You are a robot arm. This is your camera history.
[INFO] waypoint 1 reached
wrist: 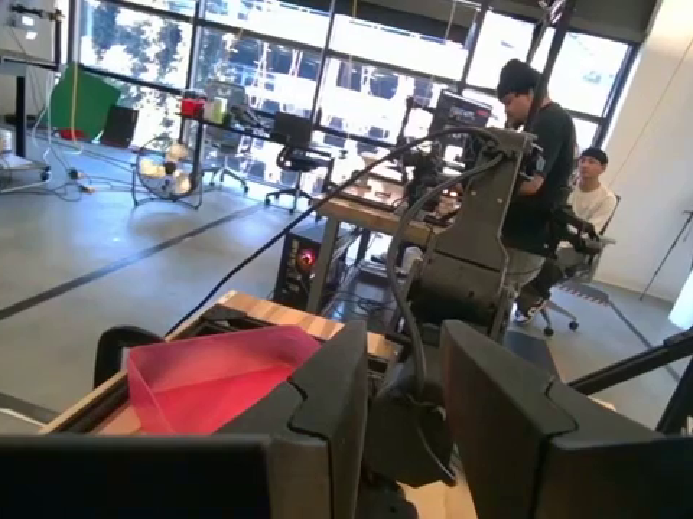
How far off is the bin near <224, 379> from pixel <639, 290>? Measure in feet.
around 15.8 ft
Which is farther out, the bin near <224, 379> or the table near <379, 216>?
the table
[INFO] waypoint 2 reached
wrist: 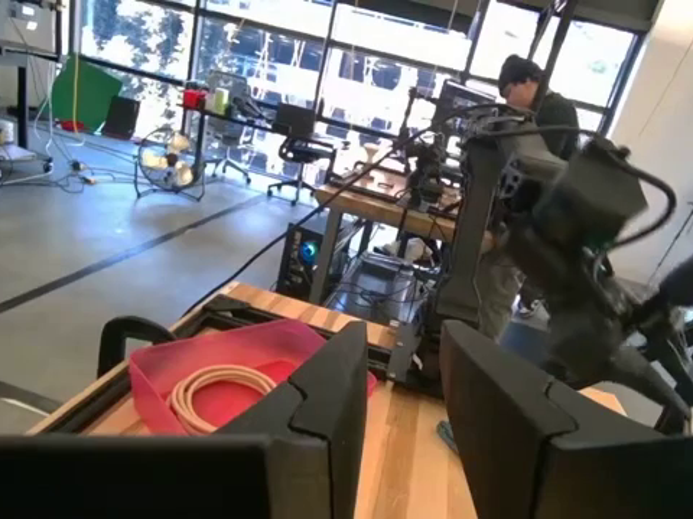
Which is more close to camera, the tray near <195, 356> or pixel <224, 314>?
the tray near <195, 356>
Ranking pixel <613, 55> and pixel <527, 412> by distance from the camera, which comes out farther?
pixel <613, 55>
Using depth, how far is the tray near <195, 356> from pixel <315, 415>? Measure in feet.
around 2.0 ft
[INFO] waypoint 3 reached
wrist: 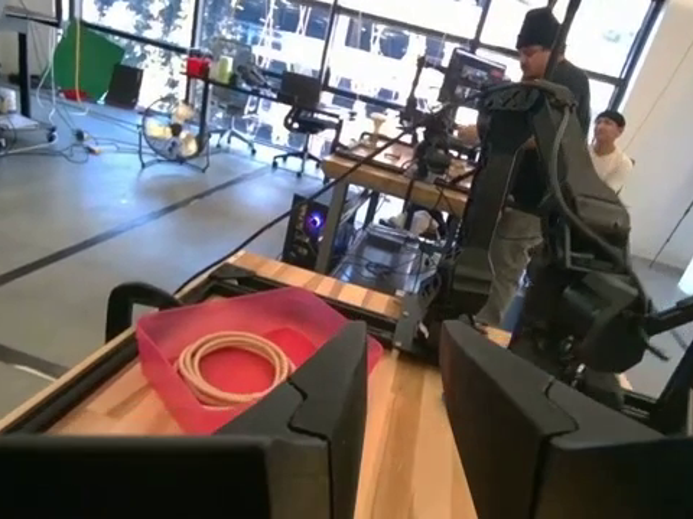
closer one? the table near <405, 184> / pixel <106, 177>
the table near <405, 184>
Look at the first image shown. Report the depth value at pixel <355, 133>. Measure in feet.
around 15.0 ft
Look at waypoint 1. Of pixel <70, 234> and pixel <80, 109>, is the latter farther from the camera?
yes
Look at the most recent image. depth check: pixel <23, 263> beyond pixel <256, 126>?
no
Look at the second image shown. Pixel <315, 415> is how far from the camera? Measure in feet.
around 0.2 ft
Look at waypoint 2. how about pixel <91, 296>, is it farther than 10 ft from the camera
no
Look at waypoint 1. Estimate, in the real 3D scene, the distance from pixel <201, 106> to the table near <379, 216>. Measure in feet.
around 10.5 ft
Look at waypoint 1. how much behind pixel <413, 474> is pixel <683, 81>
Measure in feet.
around 11.9 ft
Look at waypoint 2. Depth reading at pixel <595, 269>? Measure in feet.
around 1.3 ft
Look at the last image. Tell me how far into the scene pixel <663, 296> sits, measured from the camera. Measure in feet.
around 12.5 ft
